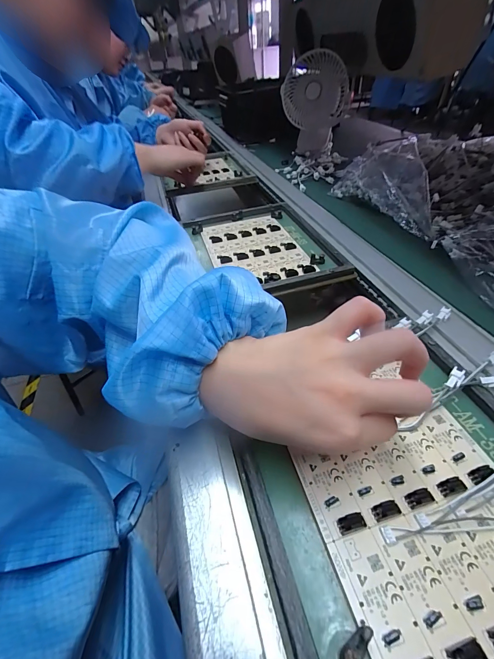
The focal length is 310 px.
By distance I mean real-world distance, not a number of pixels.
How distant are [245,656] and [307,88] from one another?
35.19 inches

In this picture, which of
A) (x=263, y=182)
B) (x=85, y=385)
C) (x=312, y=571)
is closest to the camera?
(x=312, y=571)

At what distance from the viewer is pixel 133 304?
23.3 cm

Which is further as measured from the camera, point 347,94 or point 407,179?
point 347,94

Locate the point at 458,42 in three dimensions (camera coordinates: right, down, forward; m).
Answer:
(0.579, -0.783, 0.834)

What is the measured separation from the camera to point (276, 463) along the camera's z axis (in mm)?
224

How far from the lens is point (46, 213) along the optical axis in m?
0.250

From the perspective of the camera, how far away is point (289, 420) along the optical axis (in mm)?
167

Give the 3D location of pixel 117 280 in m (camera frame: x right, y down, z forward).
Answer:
(-0.103, -0.039, 0.242)

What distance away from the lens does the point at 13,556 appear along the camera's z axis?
0.678ft

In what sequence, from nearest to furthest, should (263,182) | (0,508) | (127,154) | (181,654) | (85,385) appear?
(0,508) → (181,654) → (127,154) → (263,182) → (85,385)

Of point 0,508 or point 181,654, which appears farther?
point 181,654

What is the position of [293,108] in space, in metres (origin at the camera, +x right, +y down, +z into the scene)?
(0.112, -0.535, 0.738)

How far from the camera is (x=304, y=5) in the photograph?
771 mm

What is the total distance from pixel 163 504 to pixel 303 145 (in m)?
0.857

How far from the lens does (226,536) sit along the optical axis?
18.5 cm

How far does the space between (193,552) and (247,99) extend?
985 mm

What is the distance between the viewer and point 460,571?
6.76 inches

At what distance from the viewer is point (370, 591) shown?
0.169 meters

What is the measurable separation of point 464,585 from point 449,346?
0.182m

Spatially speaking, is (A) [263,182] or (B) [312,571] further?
(A) [263,182]

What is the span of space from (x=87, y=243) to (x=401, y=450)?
0.293 meters

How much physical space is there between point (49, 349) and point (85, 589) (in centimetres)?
19.7
